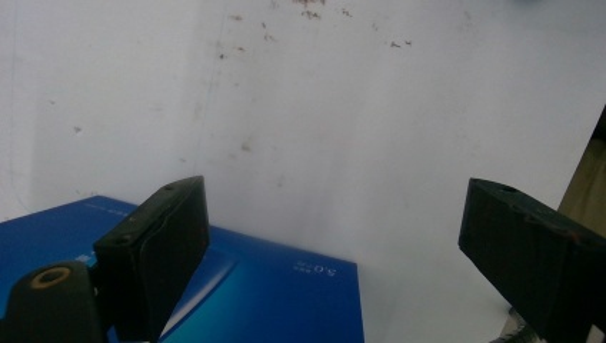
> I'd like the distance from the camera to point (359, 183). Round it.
0.26 m.
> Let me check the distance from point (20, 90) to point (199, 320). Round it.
0.27 m.
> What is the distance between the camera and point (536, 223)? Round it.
0.07 m.
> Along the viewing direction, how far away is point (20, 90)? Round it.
0.28 m.
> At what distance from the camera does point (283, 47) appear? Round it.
0.24 m.
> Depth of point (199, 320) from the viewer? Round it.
0.17 m.
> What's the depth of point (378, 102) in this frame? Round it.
0.24 m.
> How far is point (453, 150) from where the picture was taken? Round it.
0.25 m.
